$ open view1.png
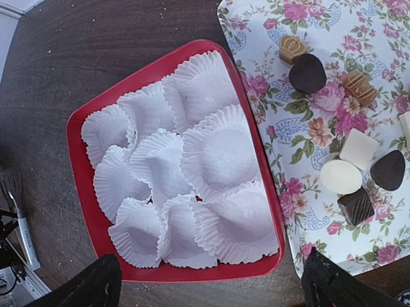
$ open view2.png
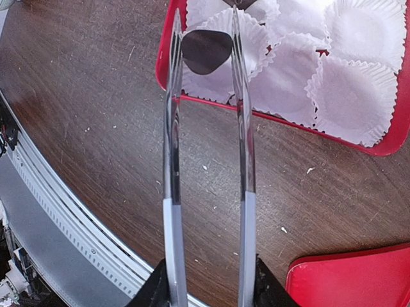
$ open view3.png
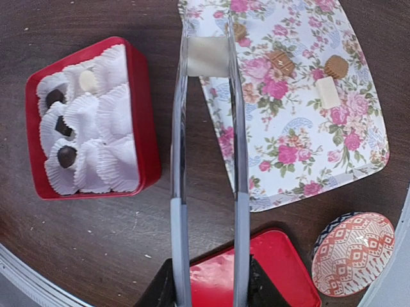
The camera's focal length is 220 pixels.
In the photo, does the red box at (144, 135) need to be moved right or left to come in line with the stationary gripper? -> Right
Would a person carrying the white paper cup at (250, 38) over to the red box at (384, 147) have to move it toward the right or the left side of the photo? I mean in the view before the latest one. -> Right
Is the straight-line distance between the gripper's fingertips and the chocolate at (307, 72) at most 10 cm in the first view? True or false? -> False
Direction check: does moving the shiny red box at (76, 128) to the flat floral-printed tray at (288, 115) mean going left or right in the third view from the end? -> Right
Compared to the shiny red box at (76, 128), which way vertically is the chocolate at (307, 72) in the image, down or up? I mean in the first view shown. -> Up
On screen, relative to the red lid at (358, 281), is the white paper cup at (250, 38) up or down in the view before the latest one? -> Up
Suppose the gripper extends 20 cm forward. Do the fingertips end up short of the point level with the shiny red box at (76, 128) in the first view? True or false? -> False
